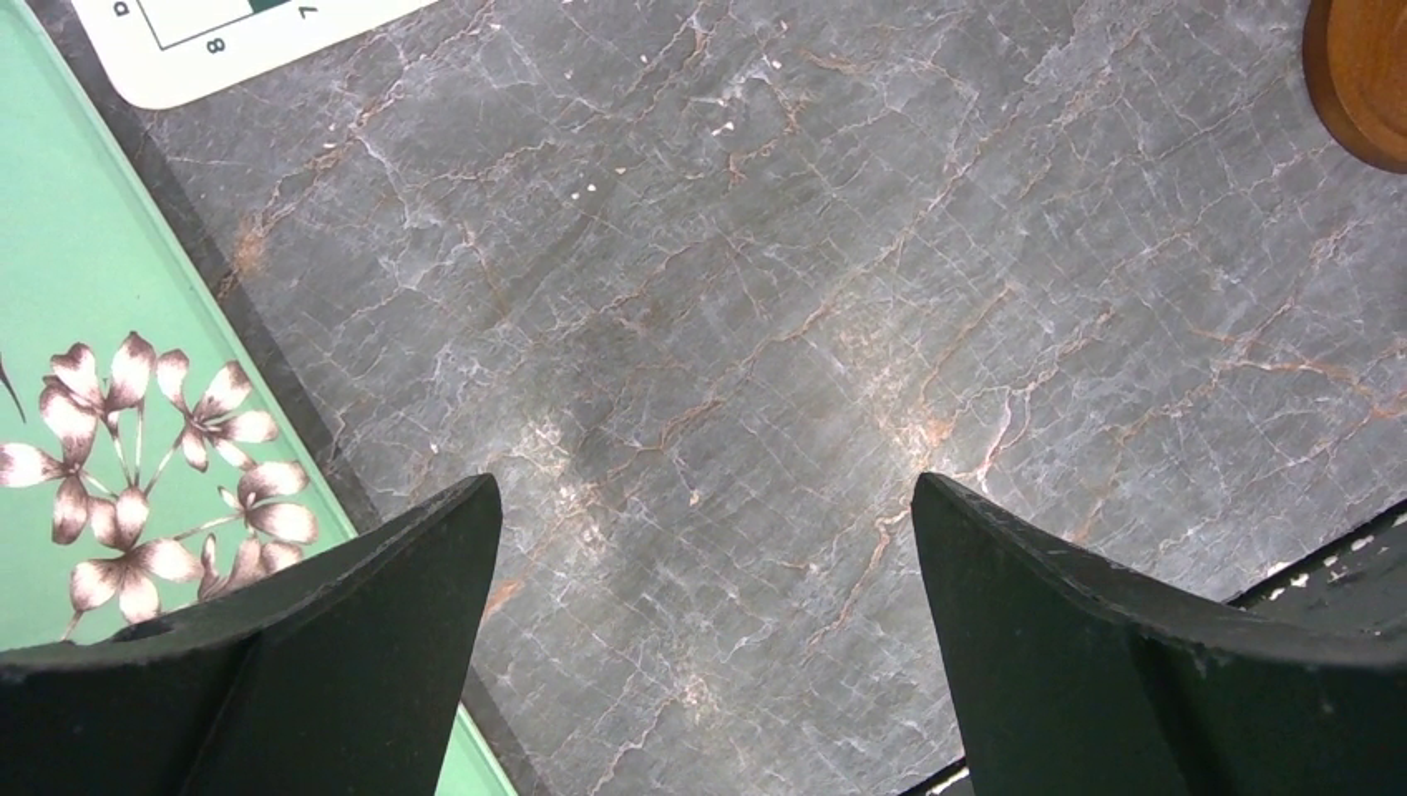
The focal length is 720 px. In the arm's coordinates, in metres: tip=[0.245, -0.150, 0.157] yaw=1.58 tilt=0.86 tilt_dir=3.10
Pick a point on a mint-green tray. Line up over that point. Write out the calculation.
Mint-green tray: pixel (158, 473)
Going straight down, the gripper lands at: (688, 438)
Error right in the picture ≈ -0.205 m
Error up in the picture ≈ -0.012 m
Picture right, in the arm's axes = (cos(yaw), sin(yaw)) = (cos(1.58), sin(1.58)) = (-0.009, 1.000)
Picture up, in the arm's axes = (-sin(yaw), cos(yaw)) = (-1.000, -0.009)
Move = error right · picture right + error up · picture up = -0.205 · (-0.009, 1.000) + (-0.012) · (-1.000, -0.009) = (0.014, -0.205) m
Goal = tip + move = (0.245, -0.150) + (0.014, -0.205) = (0.259, -0.355) m
Length of the move = √(0.014² + (-0.205)²) = 0.205 m
Already lined up (within 0.02 m)? 0.205 ≥ 0.02, so no
